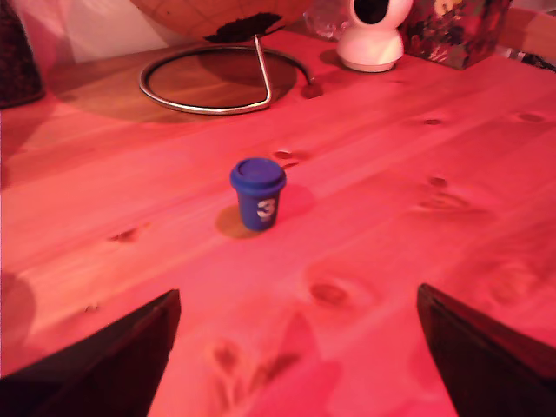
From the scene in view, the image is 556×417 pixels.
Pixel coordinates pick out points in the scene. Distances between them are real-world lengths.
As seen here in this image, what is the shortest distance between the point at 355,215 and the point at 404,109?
7.39 inches

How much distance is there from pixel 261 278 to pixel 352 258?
0.192 ft

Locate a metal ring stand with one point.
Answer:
[213, 82]

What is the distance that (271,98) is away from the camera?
39.9 cm

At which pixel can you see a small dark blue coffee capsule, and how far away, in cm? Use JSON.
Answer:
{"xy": [258, 194], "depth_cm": 23.5}

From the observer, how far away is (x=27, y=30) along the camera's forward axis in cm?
43.4

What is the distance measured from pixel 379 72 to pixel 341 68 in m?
0.05

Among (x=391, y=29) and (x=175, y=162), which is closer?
(x=175, y=162)

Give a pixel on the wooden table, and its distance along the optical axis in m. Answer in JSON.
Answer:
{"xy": [391, 235], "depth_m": 0.264}

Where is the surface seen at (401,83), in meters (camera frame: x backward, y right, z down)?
(-0.460, 0.144, -0.145)

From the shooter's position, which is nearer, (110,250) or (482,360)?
(482,360)

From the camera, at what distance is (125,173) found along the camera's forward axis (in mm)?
308

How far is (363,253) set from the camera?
0.824ft

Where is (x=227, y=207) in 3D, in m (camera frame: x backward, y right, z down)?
(-0.281, -0.036, -0.001)

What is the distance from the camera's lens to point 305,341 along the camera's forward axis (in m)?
0.20

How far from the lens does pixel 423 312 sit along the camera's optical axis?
0.412ft

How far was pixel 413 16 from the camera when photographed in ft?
1.67

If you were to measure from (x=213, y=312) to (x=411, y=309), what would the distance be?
0.11 meters

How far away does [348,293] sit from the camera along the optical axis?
0.742 feet

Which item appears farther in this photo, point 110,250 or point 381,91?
point 381,91
